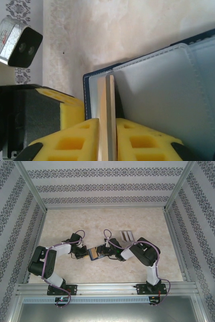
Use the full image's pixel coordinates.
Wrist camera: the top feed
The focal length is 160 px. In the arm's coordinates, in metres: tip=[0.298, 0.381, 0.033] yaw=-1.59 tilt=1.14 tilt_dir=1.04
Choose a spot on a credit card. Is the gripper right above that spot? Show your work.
Credit card: pixel (110, 96)
Going straight down, the gripper lands at: (137, 119)
Offset right in the picture ≈ 0.001 m
Offset up in the picture ≈ 0.018 m
Picture right, in the arm's axes = (cos(yaw), sin(yaw)) = (cos(-1.59), sin(-1.59)) = (-0.019, -1.000)
Picture up, in the arm's axes = (-sin(yaw), cos(yaw)) = (1.000, -0.019)
Move = offset right · picture right + offset up · picture up = 0.001 · (-0.019, -1.000) + 0.018 · (1.000, -0.019) = (0.018, -0.001) m
New position = tip + move = (0.298, 0.381) + (0.018, -0.001) = (0.316, 0.380) m
Length of the move = √(0.018² + (-0.001)²) = 0.018 m
Lined up (within 0.02 m)? 0.018 < 0.02, so yes
